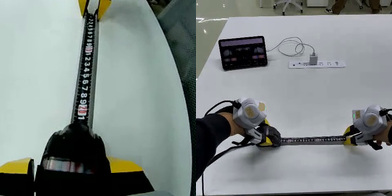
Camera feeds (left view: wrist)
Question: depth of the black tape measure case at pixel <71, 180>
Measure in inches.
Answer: 3.2 in.

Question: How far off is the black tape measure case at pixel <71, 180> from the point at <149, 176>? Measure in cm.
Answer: 12.3 cm.

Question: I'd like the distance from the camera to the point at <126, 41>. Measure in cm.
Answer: 26.2 cm.

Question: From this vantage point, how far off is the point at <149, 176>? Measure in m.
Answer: 0.164 m.

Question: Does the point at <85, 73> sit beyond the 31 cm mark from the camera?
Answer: Nope.

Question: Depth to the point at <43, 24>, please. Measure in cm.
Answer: 26.0 cm.

